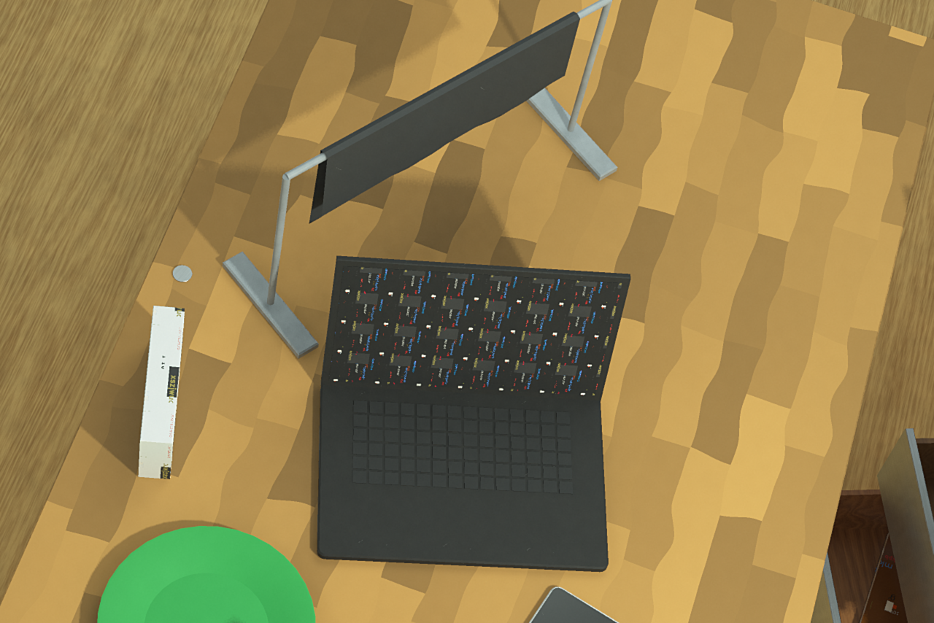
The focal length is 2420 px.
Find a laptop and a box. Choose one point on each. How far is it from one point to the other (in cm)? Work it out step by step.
Laptop: at (465, 414), depth ≈ 291.2 cm
Box: at (161, 392), depth ≈ 278.4 cm
Difference across the image ≈ 35.2 cm
Depth difference = 291.2 − 278.4 = 12.8 cm
Total distance = √(difference across the image² + depth difference²) = √(35.2² + 12.8²) = 37.5 cm
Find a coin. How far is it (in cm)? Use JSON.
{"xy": [182, 273], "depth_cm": 297.4}
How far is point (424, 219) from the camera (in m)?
3.068
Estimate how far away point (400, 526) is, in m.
2.823
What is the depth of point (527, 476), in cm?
288.0
